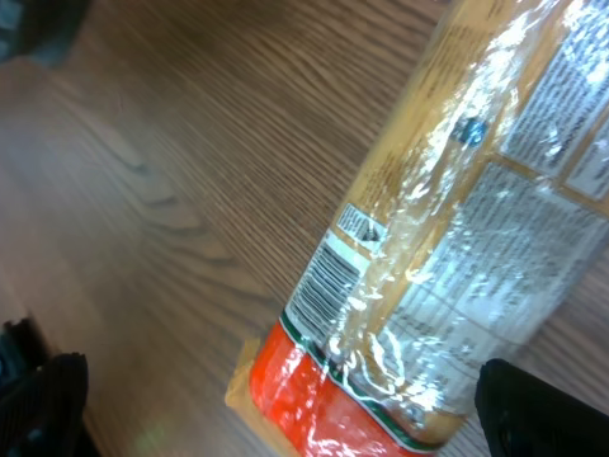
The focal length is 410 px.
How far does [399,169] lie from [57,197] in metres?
0.303

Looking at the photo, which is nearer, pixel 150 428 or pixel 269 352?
pixel 269 352

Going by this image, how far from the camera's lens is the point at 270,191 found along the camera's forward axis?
0.716 ft

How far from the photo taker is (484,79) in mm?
136

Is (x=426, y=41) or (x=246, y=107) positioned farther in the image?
(x=246, y=107)

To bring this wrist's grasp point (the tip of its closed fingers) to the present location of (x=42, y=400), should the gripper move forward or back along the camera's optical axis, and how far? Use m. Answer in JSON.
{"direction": "back", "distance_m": 0.019}

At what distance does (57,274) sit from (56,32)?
7.76 inches

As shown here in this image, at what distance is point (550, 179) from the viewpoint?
12.6cm

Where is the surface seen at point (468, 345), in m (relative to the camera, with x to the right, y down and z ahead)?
(0.054, 0.039, 0.140)

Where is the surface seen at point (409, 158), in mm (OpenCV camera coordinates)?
(37, -25, 150)

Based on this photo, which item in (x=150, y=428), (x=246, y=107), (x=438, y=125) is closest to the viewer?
(x=438, y=125)

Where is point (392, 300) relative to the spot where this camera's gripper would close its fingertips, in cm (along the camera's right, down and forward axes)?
(3.7, -0.9, 5.6)

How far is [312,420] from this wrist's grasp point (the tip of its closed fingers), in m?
0.087

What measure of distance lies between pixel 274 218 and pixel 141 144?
0.403 feet

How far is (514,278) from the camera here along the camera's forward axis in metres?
0.133

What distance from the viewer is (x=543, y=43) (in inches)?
4.91

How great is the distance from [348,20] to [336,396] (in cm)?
16.8

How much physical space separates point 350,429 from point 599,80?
141 millimetres

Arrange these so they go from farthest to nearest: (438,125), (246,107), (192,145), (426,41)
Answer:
1. (192,145)
2. (246,107)
3. (426,41)
4. (438,125)

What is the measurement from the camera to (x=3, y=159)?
1.283 ft

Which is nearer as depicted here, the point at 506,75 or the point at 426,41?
the point at 506,75

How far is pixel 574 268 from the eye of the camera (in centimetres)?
13.0

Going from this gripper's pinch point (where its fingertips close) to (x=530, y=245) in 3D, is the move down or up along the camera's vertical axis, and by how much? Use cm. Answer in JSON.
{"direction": "up", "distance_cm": 2.9}

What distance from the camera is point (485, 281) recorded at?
13.6 cm

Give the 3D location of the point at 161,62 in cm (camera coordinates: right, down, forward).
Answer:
(-9.4, -10.9, 26.4)

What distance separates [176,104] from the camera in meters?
0.256

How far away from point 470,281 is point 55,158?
341 millimetres
